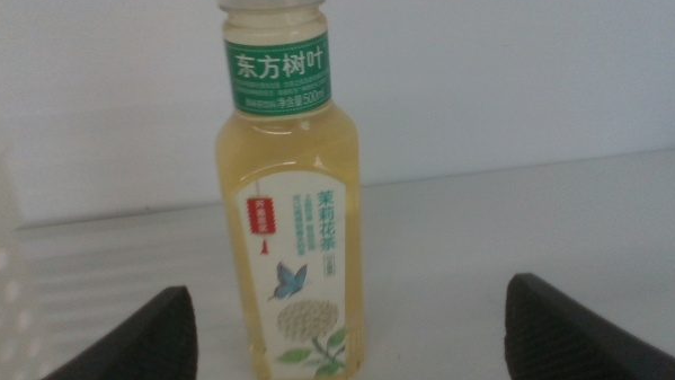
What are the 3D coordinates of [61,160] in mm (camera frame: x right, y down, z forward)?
(-202, -22, 376)

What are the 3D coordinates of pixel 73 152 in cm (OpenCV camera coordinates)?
(-19.2, -2.7, 37.4)

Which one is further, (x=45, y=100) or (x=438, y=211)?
(x=438, y=211)

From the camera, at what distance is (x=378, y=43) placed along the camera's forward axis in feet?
1.185

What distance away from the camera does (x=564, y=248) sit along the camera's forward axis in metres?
0.361

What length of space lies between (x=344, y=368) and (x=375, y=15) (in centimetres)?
23.0

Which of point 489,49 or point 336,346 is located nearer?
point 336,346

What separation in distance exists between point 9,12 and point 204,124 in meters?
0.137

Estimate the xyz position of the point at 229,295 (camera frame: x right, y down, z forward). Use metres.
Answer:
(-0.071, 0.069, 0.334)

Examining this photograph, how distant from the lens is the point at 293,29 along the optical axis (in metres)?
0.183

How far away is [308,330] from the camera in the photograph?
24.9 centimetres

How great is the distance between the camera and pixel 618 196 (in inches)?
16.38

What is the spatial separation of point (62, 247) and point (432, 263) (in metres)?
0.276

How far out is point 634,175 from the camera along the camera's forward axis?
0.442 m

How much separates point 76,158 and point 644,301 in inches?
15.51

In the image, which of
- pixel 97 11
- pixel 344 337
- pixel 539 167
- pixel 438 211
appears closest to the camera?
pixel 344 337

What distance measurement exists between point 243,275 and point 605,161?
374mm

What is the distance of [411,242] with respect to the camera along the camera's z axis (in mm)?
377

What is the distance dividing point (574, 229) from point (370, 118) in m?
0.172

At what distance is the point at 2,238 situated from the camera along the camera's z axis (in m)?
0.207

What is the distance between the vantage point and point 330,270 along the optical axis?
0.229 metres

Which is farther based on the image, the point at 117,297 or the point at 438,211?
the point at 438,211

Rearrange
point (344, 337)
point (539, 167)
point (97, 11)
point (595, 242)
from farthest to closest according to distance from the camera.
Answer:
point (539, 167) → point (595, 242) → point (97, 11) → point (344, 337)
